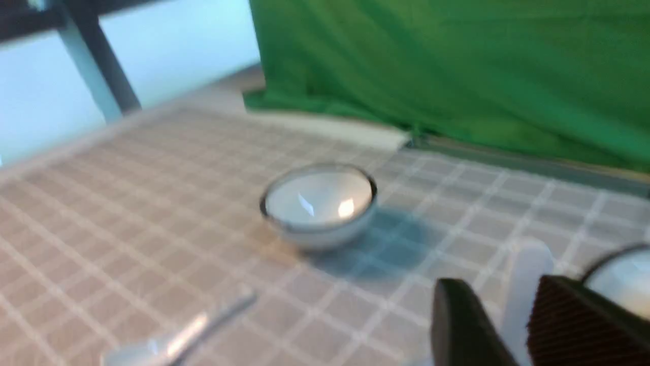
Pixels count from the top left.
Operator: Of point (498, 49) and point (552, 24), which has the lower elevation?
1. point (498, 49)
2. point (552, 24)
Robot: 1
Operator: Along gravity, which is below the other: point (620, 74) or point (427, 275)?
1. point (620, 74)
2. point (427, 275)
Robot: 2
